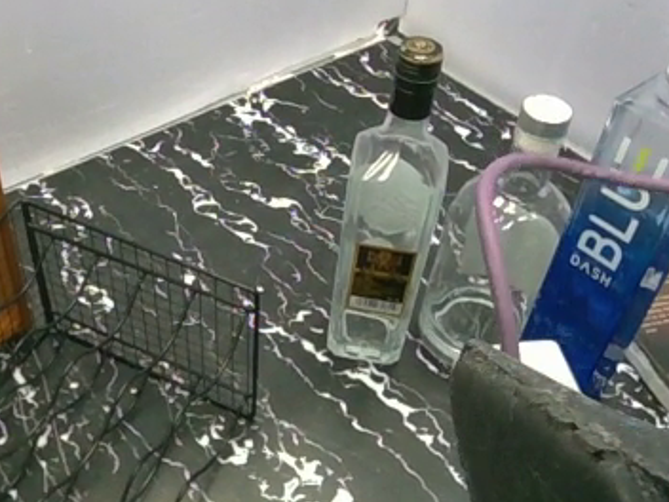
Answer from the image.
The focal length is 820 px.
Operator: Along the viewing direction, how far away is pixel (244, 366)? [centimetres]
Robot: ~68.1 centimetres
Operator: distance camera pixel (620, 272)
[centimetres]
Robot: ~56.6 centimetres
Operator: How far do you reckon pixel (527, 215) is from pixel (460, 288)? [centimetres]
Robot: ~9.4 centimetres
Operator: Camera-to-pixel (151, 421) range? [centimetres]
Robot: ~63.0 centimetres
Operator: Is the camera more than 30 centimetres away from pixel (170, 257)? Reply YES or NO.
Robot: YES
Operator: From the camera, how far is pixel (460, 288)? [centimetres]
Robot: ~67.8 centimetres
Operator: I'd like the distance from the camera to pixel (527, 215). [centimetres]
Robot: ~61.0 centimetres
